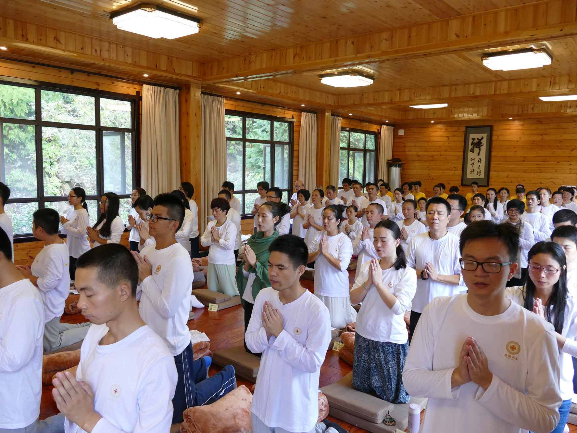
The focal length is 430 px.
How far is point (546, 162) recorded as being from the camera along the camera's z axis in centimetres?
1269

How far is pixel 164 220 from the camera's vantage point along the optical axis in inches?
114

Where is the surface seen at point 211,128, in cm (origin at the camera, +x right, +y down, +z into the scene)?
(-164, -187, 920)

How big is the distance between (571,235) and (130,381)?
3.19 meters

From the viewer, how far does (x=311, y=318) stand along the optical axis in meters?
2.25

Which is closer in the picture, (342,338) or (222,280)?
(342,338)

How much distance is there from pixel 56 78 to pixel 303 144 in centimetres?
621

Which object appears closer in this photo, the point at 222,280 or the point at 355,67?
the point at 222,280

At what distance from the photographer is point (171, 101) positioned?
27.4 feet

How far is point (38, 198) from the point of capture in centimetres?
701

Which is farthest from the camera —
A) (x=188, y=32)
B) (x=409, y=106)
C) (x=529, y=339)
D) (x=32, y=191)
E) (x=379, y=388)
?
(x=409, y=106)

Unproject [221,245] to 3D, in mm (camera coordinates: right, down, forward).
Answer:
(-917, 389, 5889)

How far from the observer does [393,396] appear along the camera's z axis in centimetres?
339

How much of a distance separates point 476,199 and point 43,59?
24.6 feet

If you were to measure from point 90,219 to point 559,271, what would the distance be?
7065 mm

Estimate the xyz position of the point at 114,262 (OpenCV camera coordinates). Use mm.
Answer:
(-687, 181, 1700)

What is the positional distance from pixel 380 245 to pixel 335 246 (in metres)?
1.47

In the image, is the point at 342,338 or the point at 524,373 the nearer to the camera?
the point at 524,373

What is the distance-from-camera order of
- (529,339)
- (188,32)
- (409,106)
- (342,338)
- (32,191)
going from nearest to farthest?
1. (529,339)
2. (342,338)
3. (188,32)
4. (32,191)
5. (409,106)

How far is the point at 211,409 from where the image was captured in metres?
2.94

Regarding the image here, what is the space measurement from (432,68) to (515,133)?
675cm

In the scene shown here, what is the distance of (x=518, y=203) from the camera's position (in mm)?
5965

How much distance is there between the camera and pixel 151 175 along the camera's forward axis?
27.0 feet
